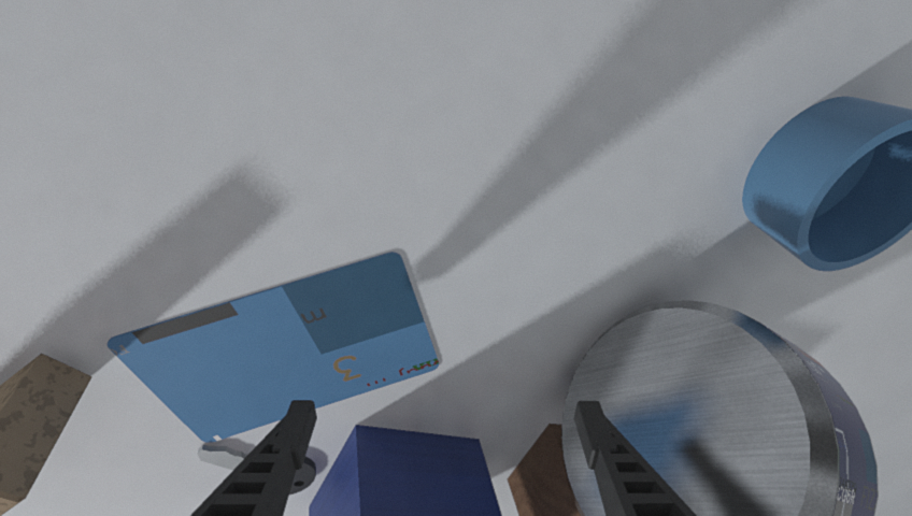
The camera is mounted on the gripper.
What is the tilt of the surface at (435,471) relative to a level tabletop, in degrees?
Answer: 90
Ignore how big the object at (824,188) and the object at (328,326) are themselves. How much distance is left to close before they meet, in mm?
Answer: 112
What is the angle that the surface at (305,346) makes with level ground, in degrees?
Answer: 0
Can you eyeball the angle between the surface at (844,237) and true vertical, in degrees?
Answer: 4
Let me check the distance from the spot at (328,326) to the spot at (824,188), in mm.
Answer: 146
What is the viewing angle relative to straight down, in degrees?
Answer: 37
